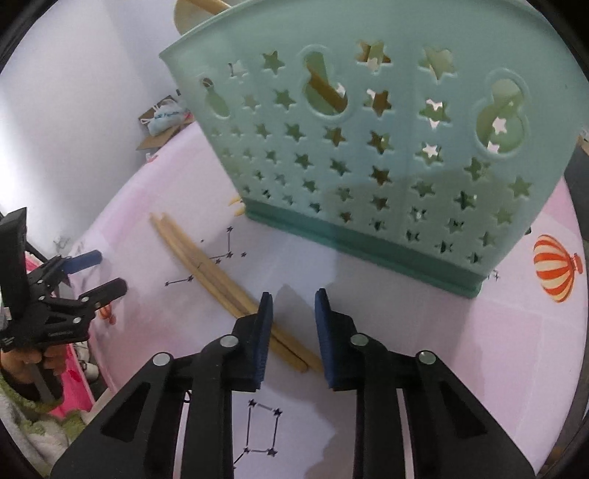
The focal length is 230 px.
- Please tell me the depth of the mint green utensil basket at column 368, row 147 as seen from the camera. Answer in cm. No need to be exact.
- 8 cm
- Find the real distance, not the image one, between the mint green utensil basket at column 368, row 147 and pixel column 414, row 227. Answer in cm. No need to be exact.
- 4 cm
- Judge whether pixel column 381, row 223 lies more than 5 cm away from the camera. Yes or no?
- Yes
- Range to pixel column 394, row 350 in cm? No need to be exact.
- 9 cm
